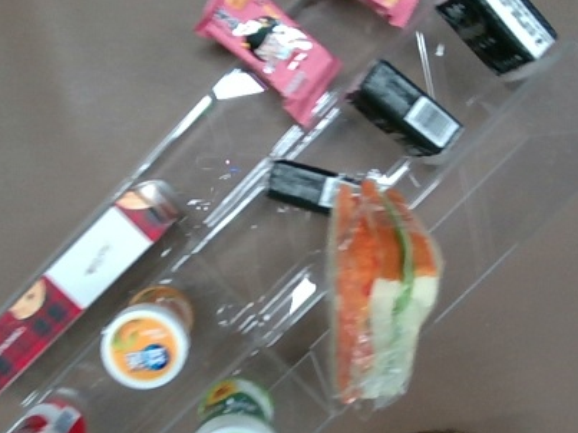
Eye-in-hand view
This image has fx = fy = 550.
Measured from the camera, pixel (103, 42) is 19.7 inches away.
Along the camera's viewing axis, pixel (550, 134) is 19.7 inches out.
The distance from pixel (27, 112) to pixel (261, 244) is 9.6 inches.
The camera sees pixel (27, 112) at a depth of 19.6 inches.
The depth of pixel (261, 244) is 20.5 inches.
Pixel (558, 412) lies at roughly 21.8 inches from the camera.
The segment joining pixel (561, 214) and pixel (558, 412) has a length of 7.9 inches.
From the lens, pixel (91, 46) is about 19.7 inches away.
